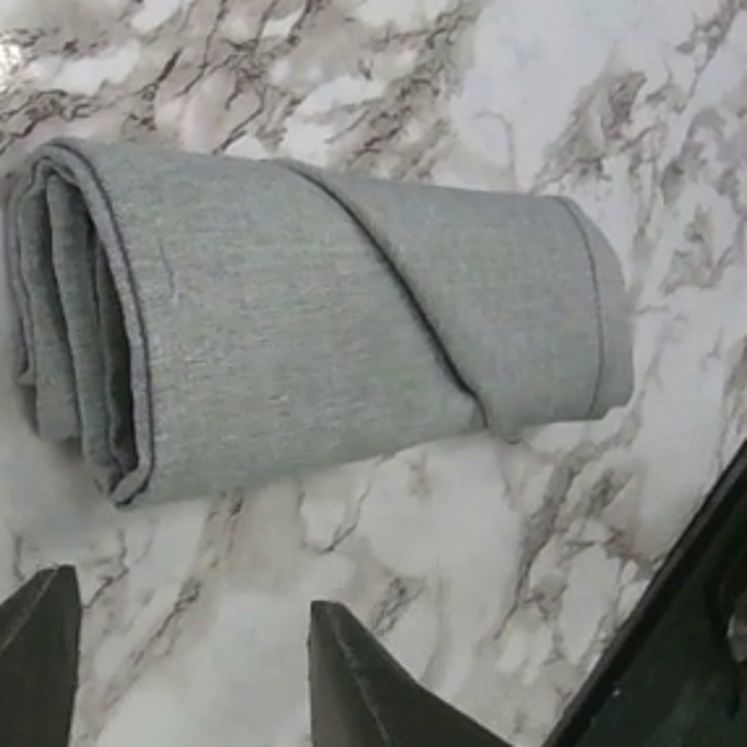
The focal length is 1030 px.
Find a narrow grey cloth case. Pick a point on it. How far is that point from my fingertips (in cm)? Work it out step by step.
Where the fingertips would meet: pixel (190, 624), depth ≈ 14.9 cm
Narrow grey cloth case: pixel (236, 325), depth ≈ 25.6 cm
Forward = object depth − fingertip depth = 25.6 − 14.9 = 10.7 cm
Right of the fingertips ≈ 0.7 cm
Down from the fingertips ≈ -6.1 cm
Straight-line distance = √(forward² + right² + down²) = √(10.7² + 0.7² + (-6.1)²) = 12.3 cm
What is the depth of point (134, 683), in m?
0.284
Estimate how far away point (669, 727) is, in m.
0.507
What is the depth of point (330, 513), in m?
0.337
